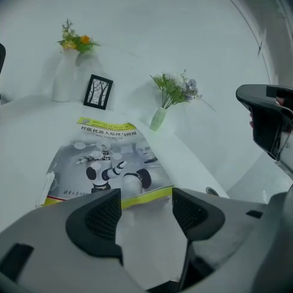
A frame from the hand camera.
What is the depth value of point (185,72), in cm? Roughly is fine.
43 cm
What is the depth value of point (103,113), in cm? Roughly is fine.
40 cm
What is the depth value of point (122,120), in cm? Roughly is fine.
43 cm
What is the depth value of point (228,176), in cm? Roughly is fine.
98 cm
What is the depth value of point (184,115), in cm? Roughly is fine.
58 cm
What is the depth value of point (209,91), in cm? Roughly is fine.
51 cm
